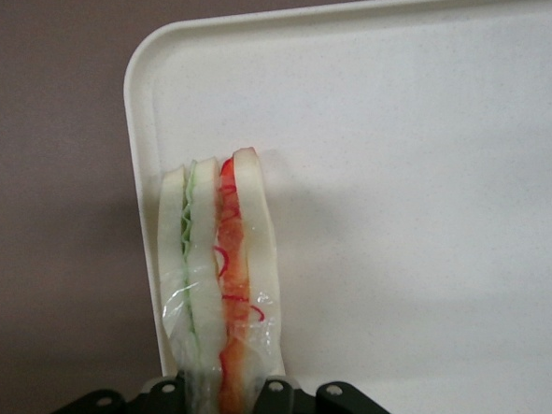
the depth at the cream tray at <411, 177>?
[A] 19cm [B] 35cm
[A] 19cm
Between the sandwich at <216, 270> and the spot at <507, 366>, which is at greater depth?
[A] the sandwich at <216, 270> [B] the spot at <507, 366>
[B] the spot at <507, 366>
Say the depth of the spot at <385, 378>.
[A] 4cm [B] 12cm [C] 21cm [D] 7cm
[C] 21cm
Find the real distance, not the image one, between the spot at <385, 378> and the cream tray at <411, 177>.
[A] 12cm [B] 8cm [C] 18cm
[A] 12cm
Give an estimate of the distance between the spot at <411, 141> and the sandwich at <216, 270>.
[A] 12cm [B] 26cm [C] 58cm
[A] 12cm
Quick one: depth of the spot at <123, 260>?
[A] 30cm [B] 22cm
[B] 22cm
